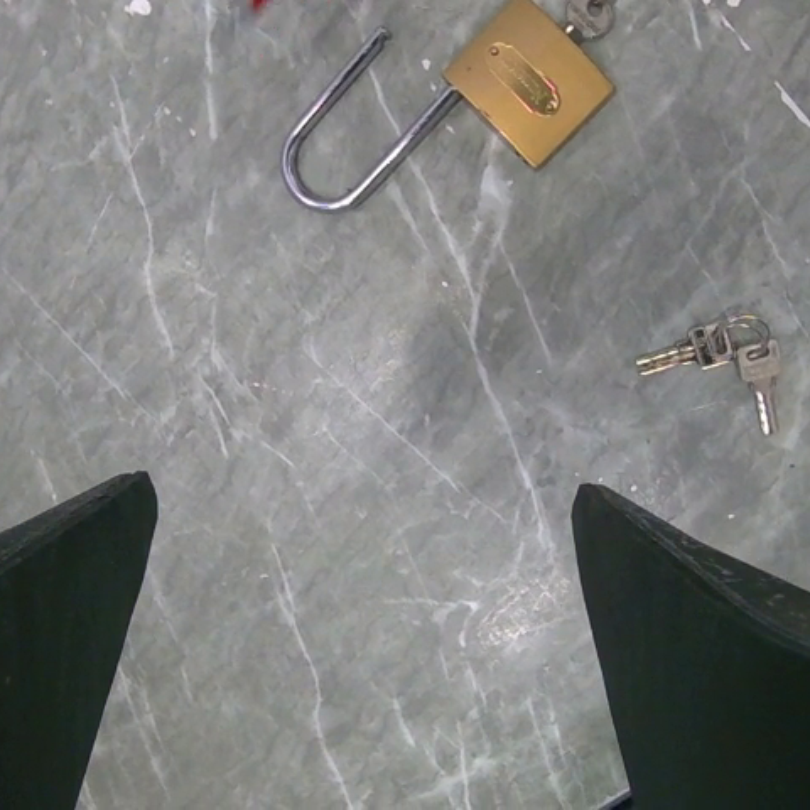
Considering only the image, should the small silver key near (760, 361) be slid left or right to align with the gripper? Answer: left
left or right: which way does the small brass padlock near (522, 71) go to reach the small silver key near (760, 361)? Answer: right
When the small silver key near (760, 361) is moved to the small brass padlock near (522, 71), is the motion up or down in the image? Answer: up
